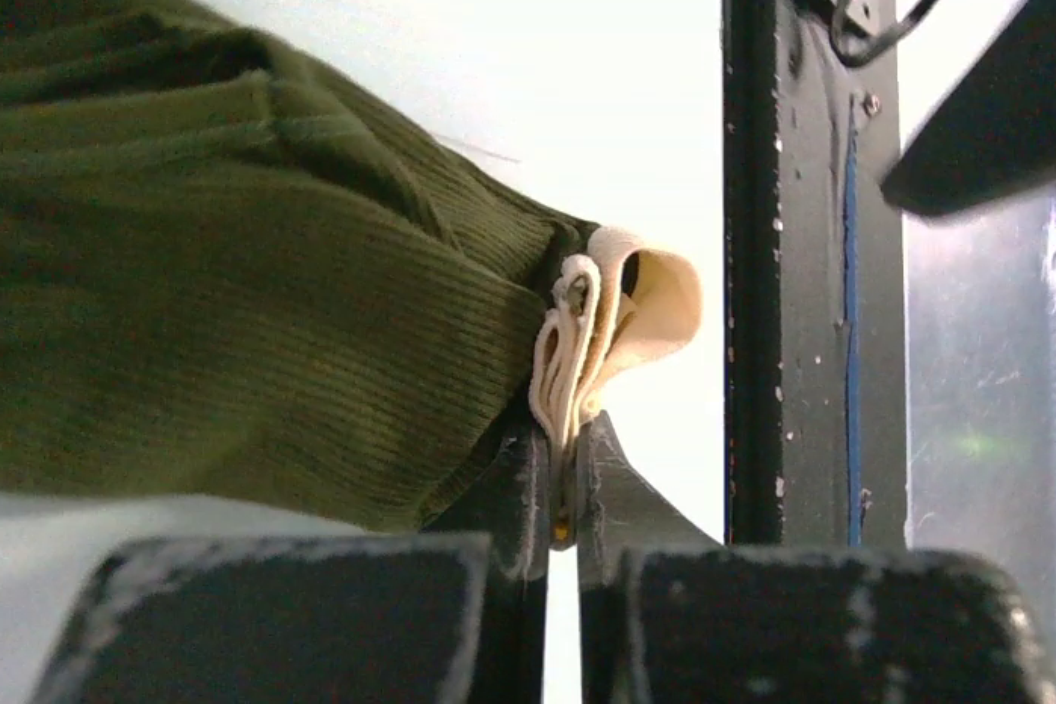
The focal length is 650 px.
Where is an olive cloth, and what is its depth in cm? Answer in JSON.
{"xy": [243, 280], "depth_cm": 10.8}
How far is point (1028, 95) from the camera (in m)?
0.098
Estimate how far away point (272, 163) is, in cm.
11.1
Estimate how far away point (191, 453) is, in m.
0.109
